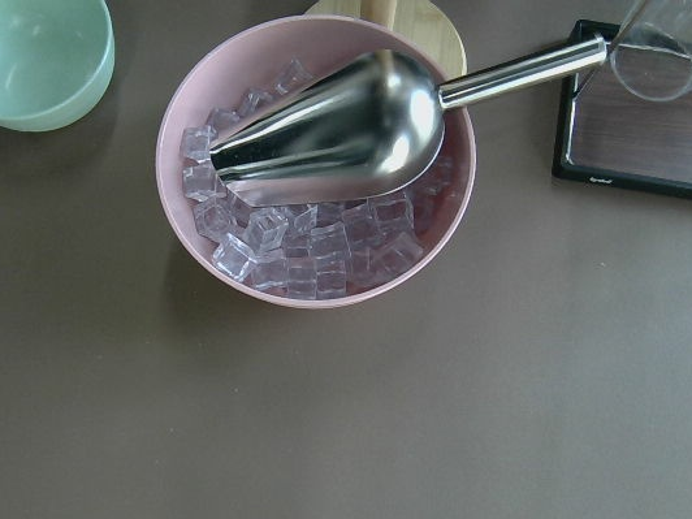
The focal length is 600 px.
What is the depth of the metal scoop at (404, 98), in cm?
36.5
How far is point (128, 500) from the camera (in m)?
0.421
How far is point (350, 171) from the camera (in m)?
0.371
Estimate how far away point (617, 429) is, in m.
0.415
